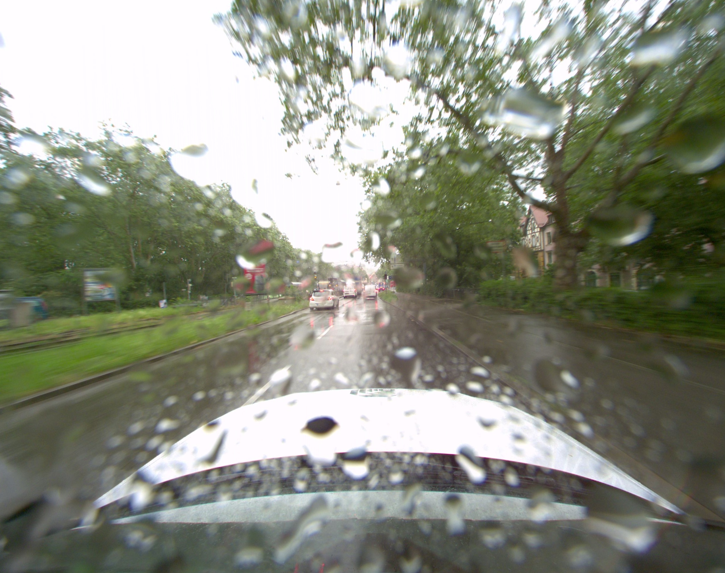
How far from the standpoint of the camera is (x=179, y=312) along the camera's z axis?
69.1 feet

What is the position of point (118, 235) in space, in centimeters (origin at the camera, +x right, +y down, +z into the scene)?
(-3090, -647, 3573)

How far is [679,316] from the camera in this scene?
5.70m

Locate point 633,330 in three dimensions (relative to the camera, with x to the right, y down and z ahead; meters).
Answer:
(6.73, 1.09, 6.67)

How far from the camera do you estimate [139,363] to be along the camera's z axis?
6.08m

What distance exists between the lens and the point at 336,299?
20.4m

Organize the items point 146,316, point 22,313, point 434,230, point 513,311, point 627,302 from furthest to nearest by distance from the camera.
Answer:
point 434,230 → point 146,316 → point 22,313 → point 513,311 → point 627,302

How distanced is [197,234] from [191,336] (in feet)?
102

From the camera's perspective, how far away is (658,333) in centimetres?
607

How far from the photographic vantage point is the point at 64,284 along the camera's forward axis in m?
30.8

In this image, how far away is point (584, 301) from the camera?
826 cm

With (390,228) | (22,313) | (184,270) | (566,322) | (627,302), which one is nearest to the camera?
(627,302)

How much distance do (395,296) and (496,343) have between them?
22836 millimetres

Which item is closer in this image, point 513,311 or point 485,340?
point 485,340

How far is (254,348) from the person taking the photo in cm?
1559

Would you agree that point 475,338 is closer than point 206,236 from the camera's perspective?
Yes

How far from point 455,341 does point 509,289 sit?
26.0 feet

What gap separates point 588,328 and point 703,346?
8.27 feet

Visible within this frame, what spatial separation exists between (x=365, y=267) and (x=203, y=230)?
22348mm

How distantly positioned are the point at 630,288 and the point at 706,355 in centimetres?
403

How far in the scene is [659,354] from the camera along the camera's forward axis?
477 centimetres

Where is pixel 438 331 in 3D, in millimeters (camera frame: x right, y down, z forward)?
(2483, 1412, 8831)

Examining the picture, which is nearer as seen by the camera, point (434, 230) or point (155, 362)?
point (155, 362)
